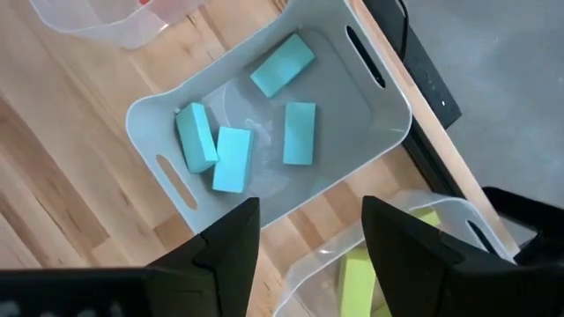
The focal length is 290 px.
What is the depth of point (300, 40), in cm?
27.1
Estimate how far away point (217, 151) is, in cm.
27.1
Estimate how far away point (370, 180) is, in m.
0.304
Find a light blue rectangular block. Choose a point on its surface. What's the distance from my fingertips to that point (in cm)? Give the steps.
Where the fingertips would meet: pixel (314, 208), depth ~ 10.9 cm
Light blue rectangular block: pixel (232, 171), depth ~ 27.1 cm
Ahead = object depth - fingertip depth = 27.1 - 10.9 = 16.2 cm
Right of the fingertips ~ -6.3 cm
Down from the fingertips ~ -0.7 cm
Total distance = sqrt(ahead**2 + right**2 + down**2) = sqrt(16.2**2 + (-6.3)**2 + (-0.7)**2) = 17.4 cm
